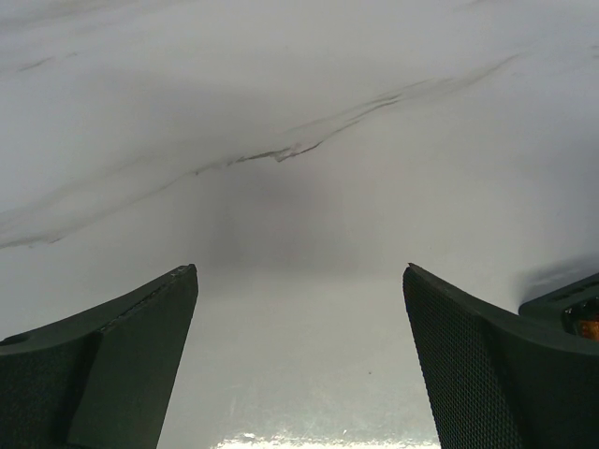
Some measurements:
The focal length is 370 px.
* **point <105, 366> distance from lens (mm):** 86
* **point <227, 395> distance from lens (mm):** 204
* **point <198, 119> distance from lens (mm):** 219
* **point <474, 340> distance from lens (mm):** 86
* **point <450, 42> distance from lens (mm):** 256
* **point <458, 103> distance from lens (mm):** 251
